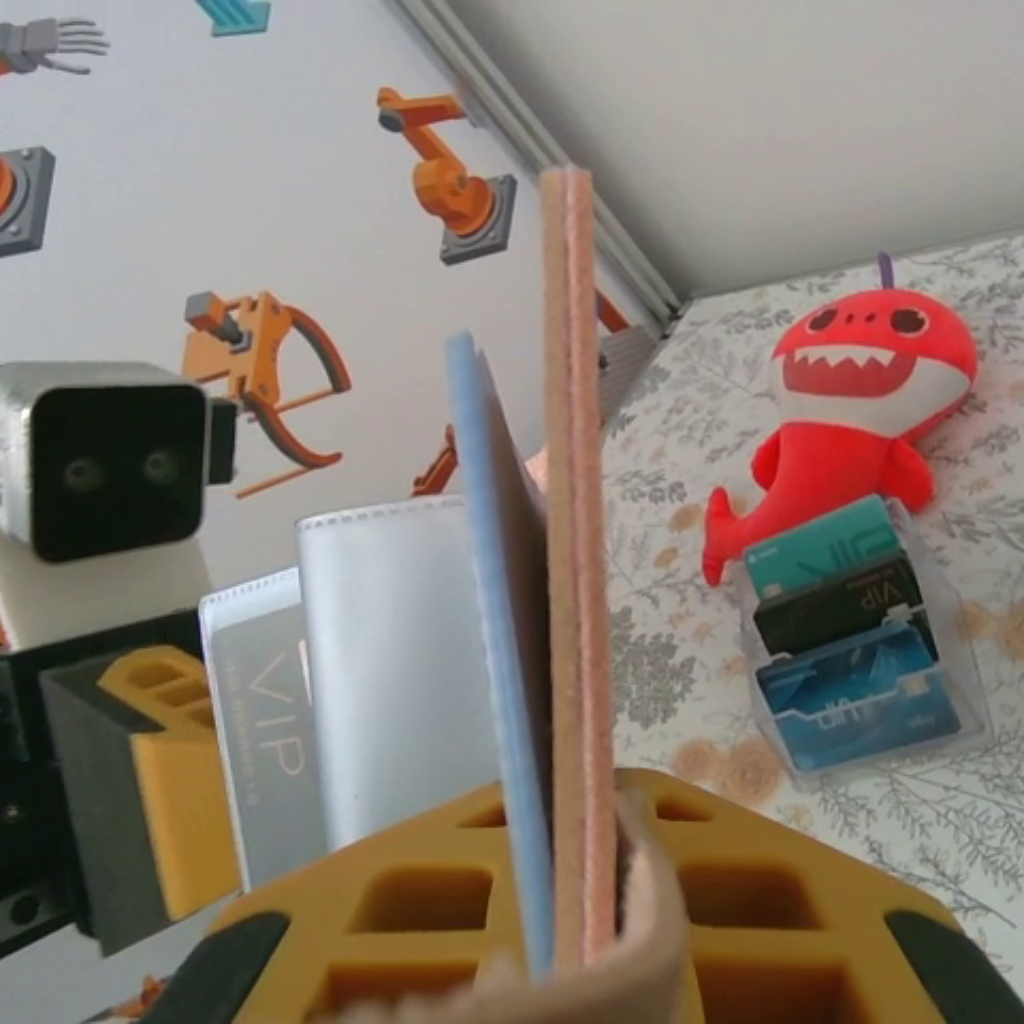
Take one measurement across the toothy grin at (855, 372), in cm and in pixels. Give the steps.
Real size: about 8.0 cm
Edges: (784, 372), (912, 372)
Size in pixels = 912 - 784 = 128 px
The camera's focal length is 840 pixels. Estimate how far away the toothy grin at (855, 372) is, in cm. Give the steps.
Distance from the camera = focal length * real size / size in pixels = 840 * 8.0 / 128 = 52.5 cm
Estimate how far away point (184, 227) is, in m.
0.706
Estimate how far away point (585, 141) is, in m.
0.907
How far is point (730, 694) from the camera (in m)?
0.528
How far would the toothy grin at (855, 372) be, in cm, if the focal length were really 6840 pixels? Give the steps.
Distance from the camera = focal length * real size / size in pixels = 6840 * 8.0 / 128 = 427.5 cm
